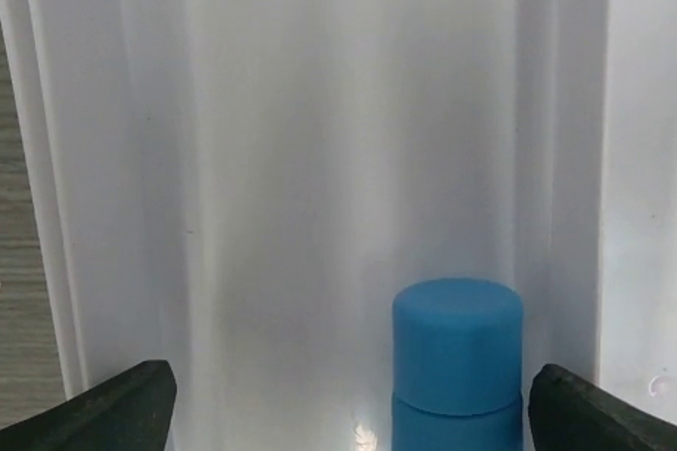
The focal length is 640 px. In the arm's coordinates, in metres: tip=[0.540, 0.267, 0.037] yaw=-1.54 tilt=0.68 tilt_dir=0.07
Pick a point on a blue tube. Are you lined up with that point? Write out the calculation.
Blue tube: at (455, 314)
Spot straight below the gripper: (347, 361)
Offset right in the image ≈ 0.023 m
Offset up in the image ≈ 0.019 m
Image right, in the arm's axes = (cos(yaw), sin(yaw)) = (cos(-1.54), sin(-1.54)) = (0.031, -1.000)
Image up, in the arm's axes = (-sin(yaw), cos(yaw)) = (1.000, 0.031)
Move = offset right × image right + offset up × image up = 0.023 × (0.031, -1.000) + 0.019 × (1.000, 0.031) = (0.020, -0.022) m
New position = tip + move = (0.540, 0.267) + (0.020, -0.022) = (0.560, 0.245) m
Distance to move = √(0.020² + (-0.022)²) = 0.030 m
Lined up (within 0.02 m)? 0.030 ≥ 0.02, so no
